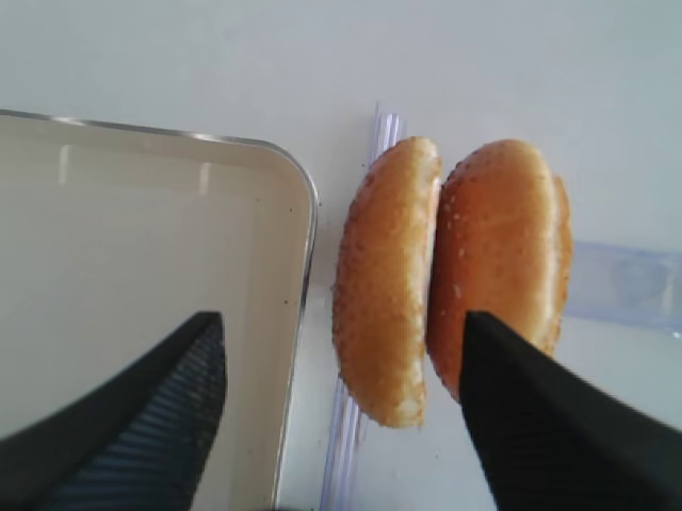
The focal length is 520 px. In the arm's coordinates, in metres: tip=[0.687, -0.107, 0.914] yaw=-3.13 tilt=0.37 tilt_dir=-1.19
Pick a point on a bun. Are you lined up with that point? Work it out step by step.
Bun: pixel (387, 244)
Where the gripper would land: (350, 330)
Error right in the picture: about 0.010 m
Error up in the picture: about 0.023 m
Picture right, in the arm's axes = (cos(yaw), sin(yaw)) = (cos(-3.13), sin(-3.13)) = (-1.000, -0.012)
Picture up, in the arm's axes = (-sin(yaw), cos(yaw)) = (0.012, -1.000)
Move = error right * picture right + error up * picture up = 0.010 * (-1.000, -0.012) + 0.023 * (0.012, -1.000) = (-0.010, -0.023) m
Target = tip + move = (0.687, -0.107) + (-0.010, -0.023) = (0.677, -0.130) m
Length of the move = sqrt((-0.010)^2 + (-0.023)^2) = 0.025 m
Lined up (within 0.02 m)? 0.025 >= 0.02, so no
